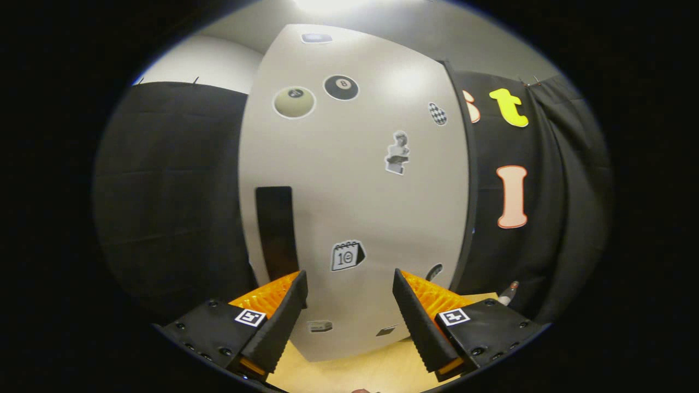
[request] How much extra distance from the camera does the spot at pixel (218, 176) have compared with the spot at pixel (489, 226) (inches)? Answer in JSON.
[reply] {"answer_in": 4.2}
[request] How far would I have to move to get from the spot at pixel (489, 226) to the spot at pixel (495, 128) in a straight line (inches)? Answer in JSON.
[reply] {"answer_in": 19.9}
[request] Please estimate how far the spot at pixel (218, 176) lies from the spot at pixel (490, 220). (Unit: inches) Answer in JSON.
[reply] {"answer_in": 51.8}
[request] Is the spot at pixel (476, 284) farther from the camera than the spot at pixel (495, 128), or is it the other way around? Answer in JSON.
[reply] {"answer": "spot at pixel (476, 284)"}
